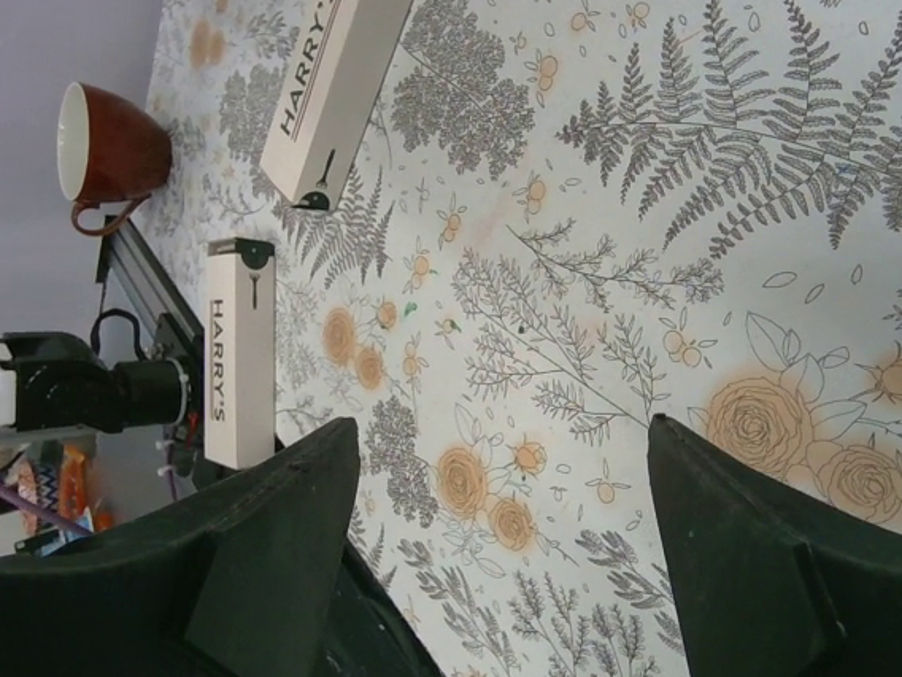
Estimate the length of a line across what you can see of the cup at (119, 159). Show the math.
Actual size ~ 10.7 cm
Edge pixels: (57, 159), (170, 159)
Size in pixels = 170 - 57 = 113 px
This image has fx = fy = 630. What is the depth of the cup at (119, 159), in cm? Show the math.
Depth = focal length * actual size / size in pixels = 630 * 10.7 / 113 = 59.7 cm
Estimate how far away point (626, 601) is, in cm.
28.1
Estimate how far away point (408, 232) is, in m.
0.379
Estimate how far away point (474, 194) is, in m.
0.340
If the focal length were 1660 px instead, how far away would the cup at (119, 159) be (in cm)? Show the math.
Depth = focal length * actual size / size in pixels = 1660 * 10.7 / 113 = 157.2 cm
